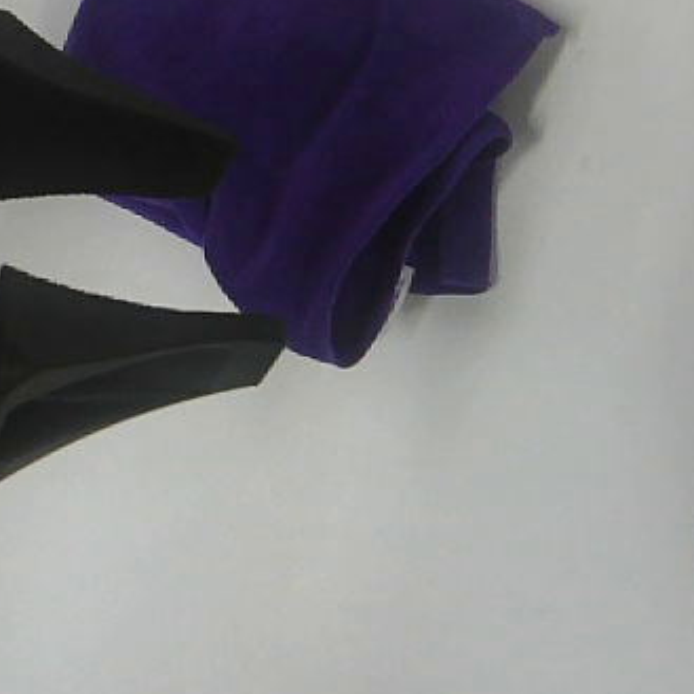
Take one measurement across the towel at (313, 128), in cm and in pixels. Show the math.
True size ≈ 18.3 cm
Edge pixels: (78, 12), (495, 219)
Size in the image = √((495 − 78)² + (219 − 12)²) = 466 px
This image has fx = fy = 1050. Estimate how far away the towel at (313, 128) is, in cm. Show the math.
Distance from the camera = focal length × true size / size in the image = 1050 × 18.3 / 466 = 41.2 cm
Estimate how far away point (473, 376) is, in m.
0.38
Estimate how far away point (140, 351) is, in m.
0.23
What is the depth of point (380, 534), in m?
0.39
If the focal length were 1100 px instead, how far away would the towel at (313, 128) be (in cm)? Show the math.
Distance from the camera = focal length × true size / size in the image = 1100 × 18.3 / 466 = 43.2 cm
